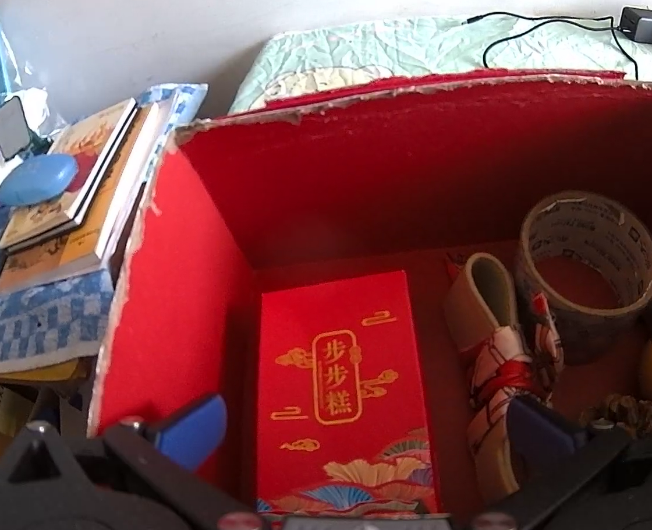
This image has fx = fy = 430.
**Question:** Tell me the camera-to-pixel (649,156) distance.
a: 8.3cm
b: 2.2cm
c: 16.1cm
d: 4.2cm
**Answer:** c

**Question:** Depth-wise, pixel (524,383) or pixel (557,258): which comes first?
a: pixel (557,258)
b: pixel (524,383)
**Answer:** b

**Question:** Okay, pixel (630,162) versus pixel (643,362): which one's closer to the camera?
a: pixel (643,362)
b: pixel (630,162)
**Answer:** a

